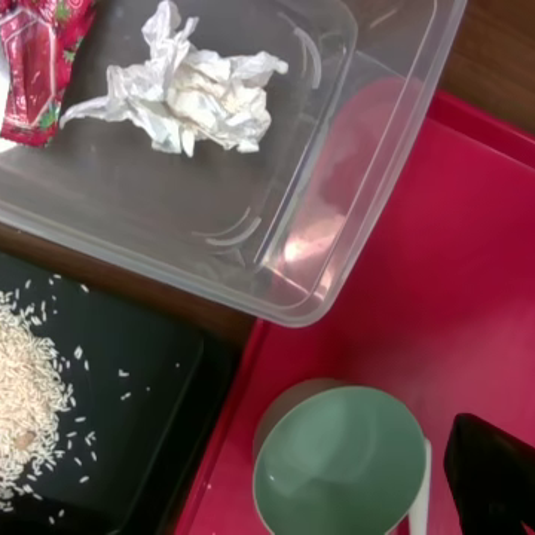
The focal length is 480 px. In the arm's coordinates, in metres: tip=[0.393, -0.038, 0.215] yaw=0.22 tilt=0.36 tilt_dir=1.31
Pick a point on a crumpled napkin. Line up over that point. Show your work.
Crumpled napkin: pixel (193, 89)
Going straight down, the gripper lands at: (155, 274)
Gap right in the image ≈ 0.020 m
Gap up in the image ≈ 0.108 m
Image right, in the arm's axes = (cos(yaw), sin(yaw)) = (cos(0.22), sin(0.22)) = (0.976, 0.218)
Image up, in the arm's axes = (-sin(yaw), cos(yaw)) = (-0.218, 0.976)
Move = gap right · image right + gap up · image up = 0.020 · (0.976, 0.218) + 0.108 · (-0.218, 0.976) = (-0.004, 0.110) m
Goal = tip + move = (0.393, -0.038) + (-0.004, 0.110) = (0.389, 0.072) m
Length of the move = √((-0.004)² + 0.110²) = 0.110 m
Lined up to begin with (within 0.02 m)? 0.110 ≥ 0.02, so no
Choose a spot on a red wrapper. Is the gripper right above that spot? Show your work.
Red wrapper: pixel (37, 67)
Going straight down, the gripper lands at: (155, 274)
Gap right in the image ≈ -0.065 m
Gap up in the image ≈ 0.120 m
Image right, in the arm's axes = (cos(yaw), sin(yaw)) = (cos(0.22), sin(0.22)) = (0.976, 0.218)
Image up, in the arm's axes = (-sin(yaw), cos(yaw)) = (-0.218, 0.976)
Move = gap right · image right + gap up · image up = -0.065 · (0.976, 0.218) + 0.120 · (-0.218, 0.976) = (-0.090, 0.103) m
Goal = tip + move = (0.393, -0.038) + (-0.090, 0.103) = (0.303, 0.065) m
Length of the move = √((-0.090)² + 0.103²) = 0.137 m
Lined up (within 0.02 m)? 0.137 ≥ 0.02, so no
